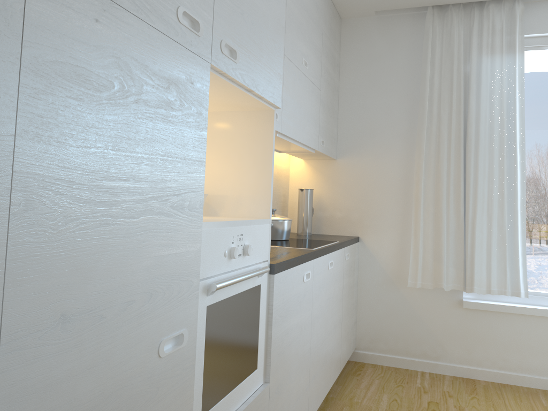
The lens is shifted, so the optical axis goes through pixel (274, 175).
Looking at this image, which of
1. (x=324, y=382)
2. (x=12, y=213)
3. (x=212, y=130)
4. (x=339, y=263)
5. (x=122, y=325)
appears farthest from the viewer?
(x=339, y=263)

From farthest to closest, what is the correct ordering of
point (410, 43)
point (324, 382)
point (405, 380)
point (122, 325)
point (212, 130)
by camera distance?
1. point (410, 43)
2. point (405, 380)
3. point (324, 382)
4. point (212, 130)
5. point (122, 325)

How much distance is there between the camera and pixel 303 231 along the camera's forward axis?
361cm

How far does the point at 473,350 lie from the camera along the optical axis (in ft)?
11.1

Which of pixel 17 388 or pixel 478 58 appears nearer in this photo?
pixel 17 388

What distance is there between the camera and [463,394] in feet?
10.0

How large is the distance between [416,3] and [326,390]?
2738 mm

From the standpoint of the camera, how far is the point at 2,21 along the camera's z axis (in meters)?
0.67

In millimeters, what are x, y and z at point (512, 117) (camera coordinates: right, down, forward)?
(1684, -410, 3339)

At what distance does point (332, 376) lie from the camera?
2840mm

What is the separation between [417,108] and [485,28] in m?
0.73

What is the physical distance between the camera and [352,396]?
9.71 feet

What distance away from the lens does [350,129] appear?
3.78m

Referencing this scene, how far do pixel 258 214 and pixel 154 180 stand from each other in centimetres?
82

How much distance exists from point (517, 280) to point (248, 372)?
2360 mm

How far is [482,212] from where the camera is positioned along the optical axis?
10.9 ft

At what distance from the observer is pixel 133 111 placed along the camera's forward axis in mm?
964

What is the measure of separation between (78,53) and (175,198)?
417 millimetres

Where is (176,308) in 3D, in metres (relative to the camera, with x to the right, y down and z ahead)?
(-0.23, 0.32, 1.14)

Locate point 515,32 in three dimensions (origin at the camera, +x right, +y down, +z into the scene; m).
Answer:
(1.71, -1.02, 3.36)

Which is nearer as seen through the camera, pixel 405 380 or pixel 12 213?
pixel 12 213

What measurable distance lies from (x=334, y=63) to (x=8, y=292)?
3.26 m

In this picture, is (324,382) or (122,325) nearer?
(122,325)
